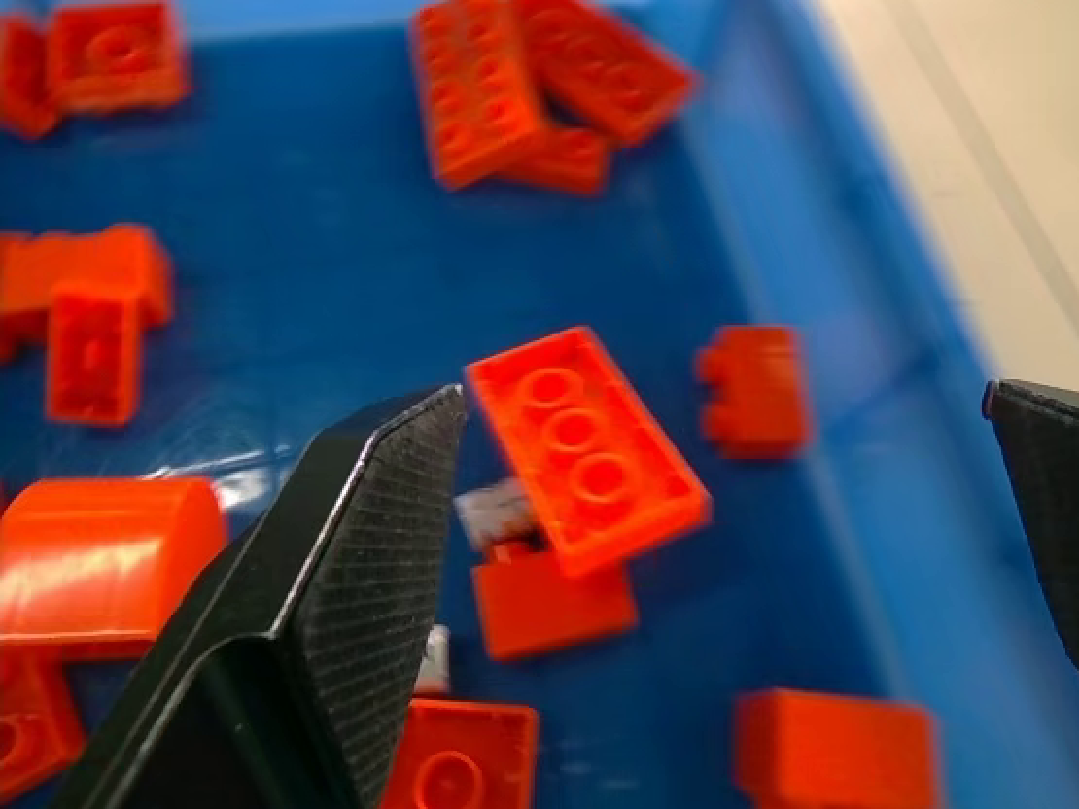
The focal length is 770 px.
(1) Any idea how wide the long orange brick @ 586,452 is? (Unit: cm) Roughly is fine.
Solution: roughly 3 cm
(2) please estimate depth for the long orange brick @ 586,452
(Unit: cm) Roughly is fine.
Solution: roughly 16 cm
